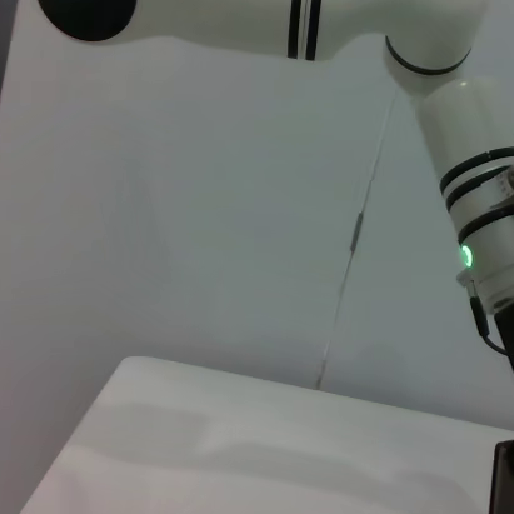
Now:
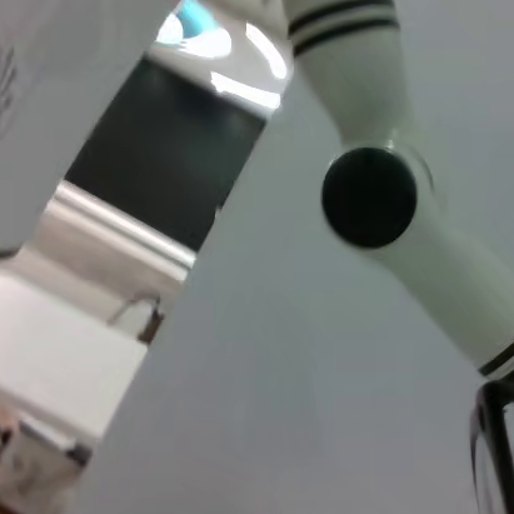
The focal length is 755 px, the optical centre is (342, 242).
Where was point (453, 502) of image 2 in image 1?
[330, 262]
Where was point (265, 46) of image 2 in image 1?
out of view
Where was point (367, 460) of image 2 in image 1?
[243, 250]
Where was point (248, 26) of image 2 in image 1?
out of view
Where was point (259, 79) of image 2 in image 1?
out of view
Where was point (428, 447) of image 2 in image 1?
[296, 221]
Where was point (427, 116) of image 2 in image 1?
out of view
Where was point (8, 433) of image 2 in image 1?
out of view
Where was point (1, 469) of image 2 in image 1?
out of view
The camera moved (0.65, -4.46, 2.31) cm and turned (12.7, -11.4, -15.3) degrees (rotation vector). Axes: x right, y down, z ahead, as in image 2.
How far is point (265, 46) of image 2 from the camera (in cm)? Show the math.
In image 1: out of view, so can't triangulate
Depth ~ 276.6 cm
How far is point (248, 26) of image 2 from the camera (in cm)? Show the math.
In image 1: out of view, so can't triangulate
Depth ~ 276.8 cm
